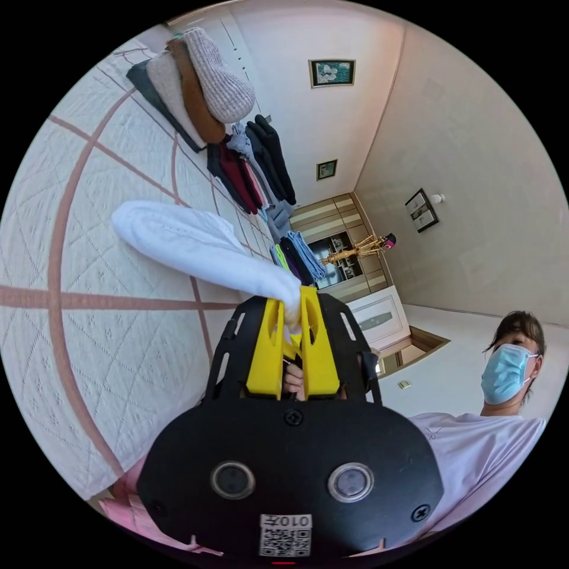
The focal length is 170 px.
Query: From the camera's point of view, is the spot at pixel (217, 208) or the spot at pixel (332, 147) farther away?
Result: That would be the spot at pixel (332, 147).
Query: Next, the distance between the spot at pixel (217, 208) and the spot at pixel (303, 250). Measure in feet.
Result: Roughly 3.0 ft in a straight line.
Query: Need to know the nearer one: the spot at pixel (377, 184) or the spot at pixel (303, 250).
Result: It looks like the spot at pixel (303, 250) is nearer.
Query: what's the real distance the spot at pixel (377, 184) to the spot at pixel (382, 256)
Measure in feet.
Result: Roughly 6.7 ft in a straight line.
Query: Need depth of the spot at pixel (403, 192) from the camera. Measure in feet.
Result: I'd estimate 8.5 ft.
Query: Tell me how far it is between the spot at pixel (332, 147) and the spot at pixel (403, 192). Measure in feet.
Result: 5.9 ft or so.
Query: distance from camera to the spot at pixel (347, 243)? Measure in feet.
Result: Roughly 16.0 ft.
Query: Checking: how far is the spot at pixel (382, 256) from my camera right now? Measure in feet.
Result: About 14.4 ft from the camera.
